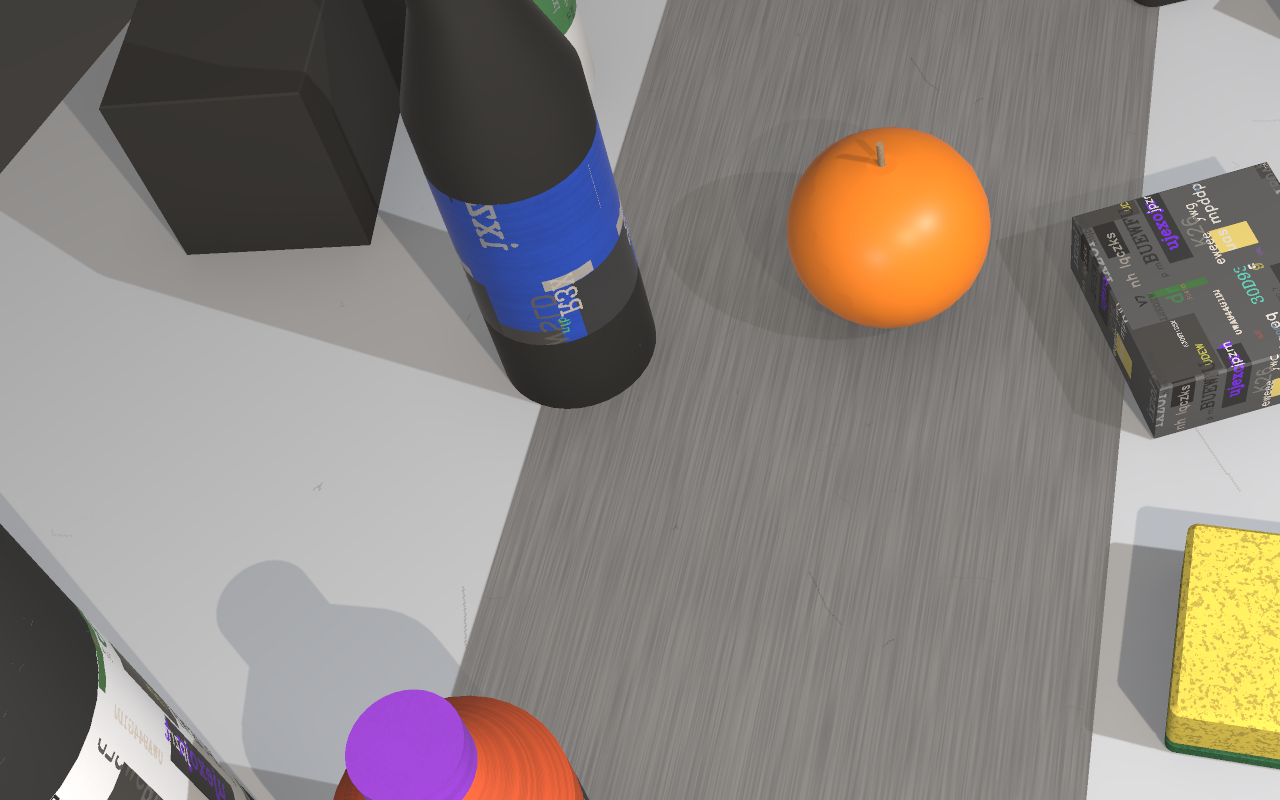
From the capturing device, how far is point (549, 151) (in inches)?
21.40

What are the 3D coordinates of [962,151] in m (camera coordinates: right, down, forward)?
(0.127, -0.098, 0.685)

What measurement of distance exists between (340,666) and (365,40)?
267mm

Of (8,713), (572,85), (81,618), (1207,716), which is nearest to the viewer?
(8,713)

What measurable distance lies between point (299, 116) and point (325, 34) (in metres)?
0.040

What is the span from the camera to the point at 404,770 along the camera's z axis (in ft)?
1.372

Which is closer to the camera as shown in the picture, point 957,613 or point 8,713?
point 8,713

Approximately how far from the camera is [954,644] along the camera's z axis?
1.851 ft

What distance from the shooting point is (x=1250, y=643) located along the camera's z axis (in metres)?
0.516

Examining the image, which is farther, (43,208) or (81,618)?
(43,208)

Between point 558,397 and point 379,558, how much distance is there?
8.8 cm

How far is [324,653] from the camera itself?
605 millimetres

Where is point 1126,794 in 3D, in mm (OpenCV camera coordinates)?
(148, 120, 526)

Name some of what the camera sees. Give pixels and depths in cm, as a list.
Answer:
- box (1189, 295): 59.0 cm

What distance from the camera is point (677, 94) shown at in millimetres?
732

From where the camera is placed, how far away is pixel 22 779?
1.321ft

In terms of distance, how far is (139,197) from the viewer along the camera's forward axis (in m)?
0.755

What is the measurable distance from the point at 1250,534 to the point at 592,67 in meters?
0.346
